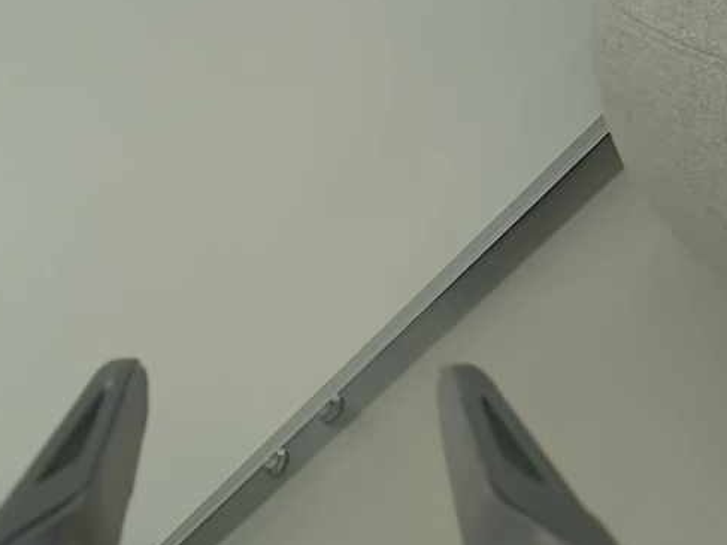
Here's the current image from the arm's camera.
From the camera, how far is the spot at pixel (306, 400)? Reply in plain English.

The spot at pixel (306, 400) sits 80.4 cm from the camera.

I need to know: is the spot at pixel (591, 199) nearer the camera than the spot at pixel (653, 302) is? Answer yes or no.

No

Distance of the spot at pixel (312, 133) from the lens? Reply in plain English.

The spot at pixel (312, 133) lies at roughly 64.9 cm from the camera.

distance from the spot at pixel (312, 133) to the spot at pixel (653, 302)? Reply in plain English.

The spot at pixel (312, 133) and the spot at pixel (653, 302) are 32.4 cm apart.

How far does the camera sit from the spot at pixel (315, 12)? Reply in plain English.

The estimated depth of the spot at pixel (315, 12) from the camera is 59.9 cm.

how far past the spot at pixel (141, 136) is the spot at pixel (333, 418), depth-wise
Reply in plain English.

Along the viewing axis, the spot at pixel (333, 418) lies beyond the spot at pixel (141, 136) by 27.7 cm.

How far is it from the spot at pixel (141, 136) over to the spot at pixel (333, 418)? Reply in plain English.

The 3D distance between the spot at pixel (141, 136) and the spot at pixel (333, 418) comes to 43.2 cm.

